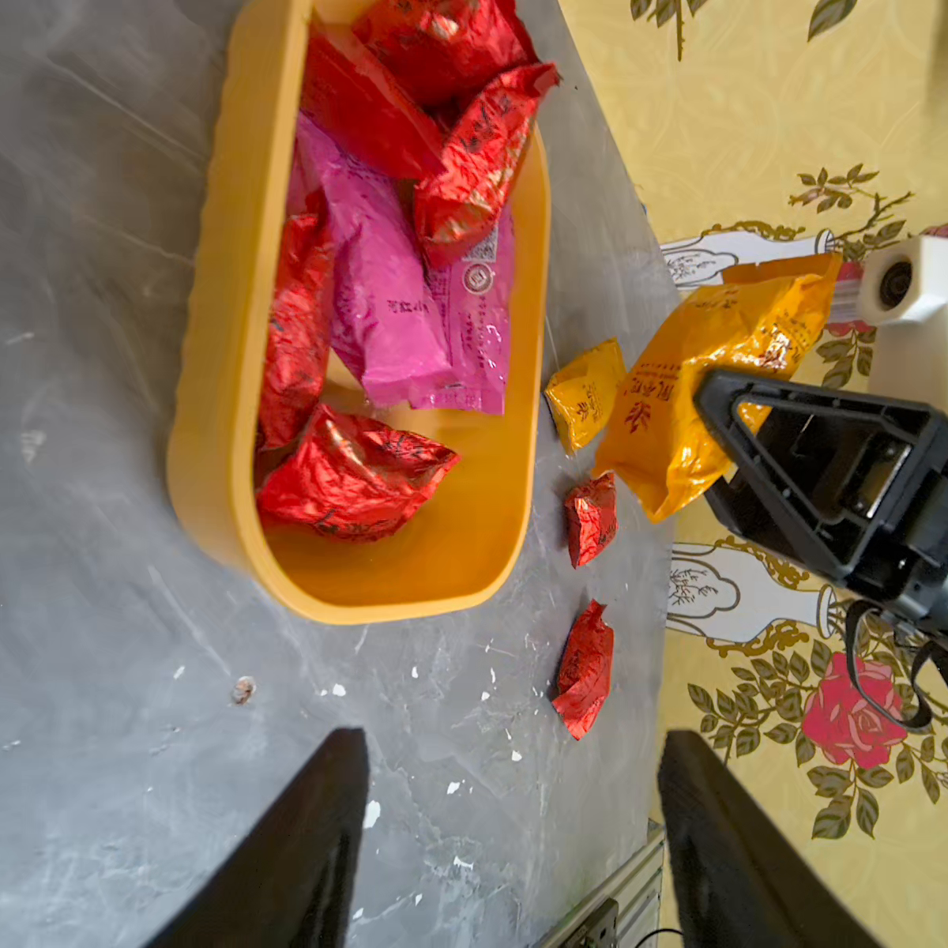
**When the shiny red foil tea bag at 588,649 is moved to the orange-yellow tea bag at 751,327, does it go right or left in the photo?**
right

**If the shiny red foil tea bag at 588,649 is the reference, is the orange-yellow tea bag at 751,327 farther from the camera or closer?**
closer

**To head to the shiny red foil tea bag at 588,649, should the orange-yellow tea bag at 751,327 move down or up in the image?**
down

